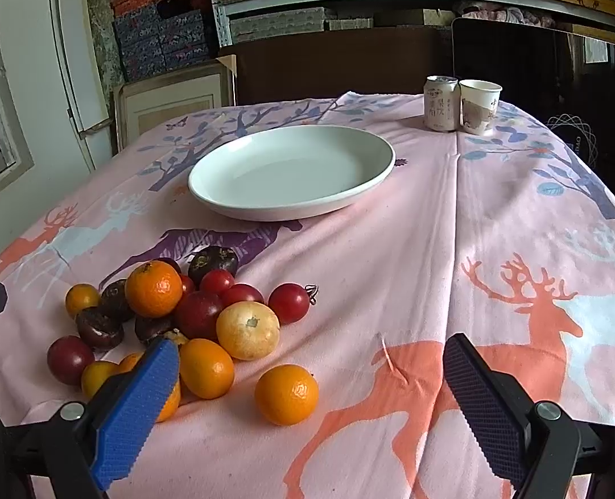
The z-distance from the camera to the empty white plate at (292, 171) is forty-seven centimetres.
Comparing how far the big orange at (154, 288) and the paper cup at (479, 107) are from the camera, the nearer is the big orange.
Looking at the drink can at (441, 104) and the spot at (311, 405), what sits nearer the lens is the spot at (311, 405).
The spot at (192, 25) sits one hundred thirty centimetres from the camera.
Of the two, the spot at (186, 109) and the spot at (288, 391), the farther is the spot at (186, 109).
By my estimate, the spot at (58, 79) is one hundred twelve centimetres from the camera.
